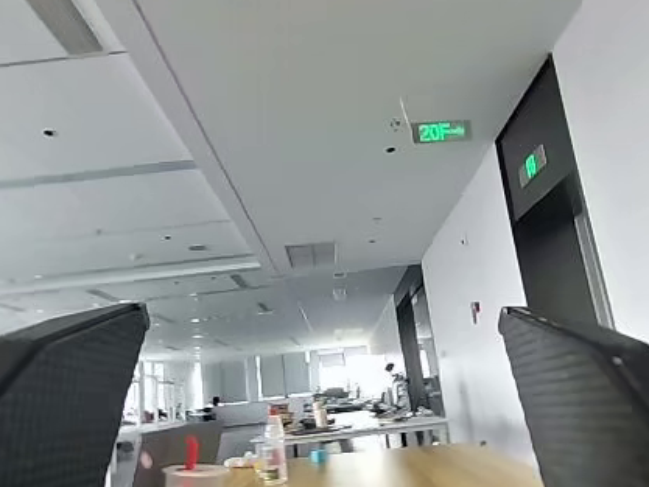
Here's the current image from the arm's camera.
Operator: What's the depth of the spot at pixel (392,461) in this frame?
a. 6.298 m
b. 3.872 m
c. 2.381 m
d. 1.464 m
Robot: d
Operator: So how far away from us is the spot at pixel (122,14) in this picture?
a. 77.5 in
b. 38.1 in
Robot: a
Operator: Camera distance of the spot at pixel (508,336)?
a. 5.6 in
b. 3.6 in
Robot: b
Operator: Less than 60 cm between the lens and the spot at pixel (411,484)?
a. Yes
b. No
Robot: b
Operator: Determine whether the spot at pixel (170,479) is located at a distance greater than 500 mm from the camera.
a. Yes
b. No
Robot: a
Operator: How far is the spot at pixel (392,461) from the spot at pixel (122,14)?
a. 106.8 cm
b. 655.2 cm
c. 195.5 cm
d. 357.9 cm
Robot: c
